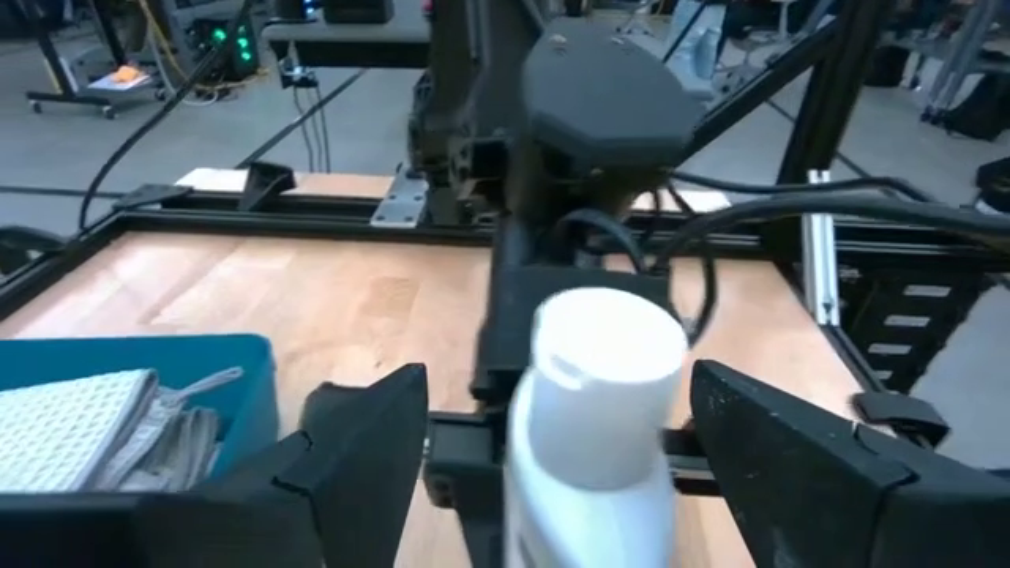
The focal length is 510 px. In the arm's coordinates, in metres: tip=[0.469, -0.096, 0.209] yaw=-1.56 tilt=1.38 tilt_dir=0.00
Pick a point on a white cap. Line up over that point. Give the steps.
White cap: pixel (608, 338)
Spot straight below the gripper: (556, 378)
Gap right in the picture ≈ 0.007 m
Gap up in the picture ≈ -0.010 m (as if seen from straight overhead; perspective puts the point's pixel above the landing spot)
Picture right, in the arm's axes = (cos(yaw), sin(yaw)) = (cos(-1.56), sin(-1.56)) = (0.011, -1.000)
Picture up, in the arm's axes = (-sin(yaw), cos(yaw)) = (1.000, 0.011)
Move = gap right × picture right + gap up × picture up = 0.007 × (0.011, -1.000) + (-0.010) × (1.000, 0.011) = (-0.010, -0.007) m
Target = tip + move = (0.469, -0.096) + (-0.010, -0.007) = (0.459, -0.103) m
Distance to move = √((-0.010)² + (-0.007)²) = 0.012 m
Lined up before the move (within 0.02 m)? 0.012 < 0.02, so yes
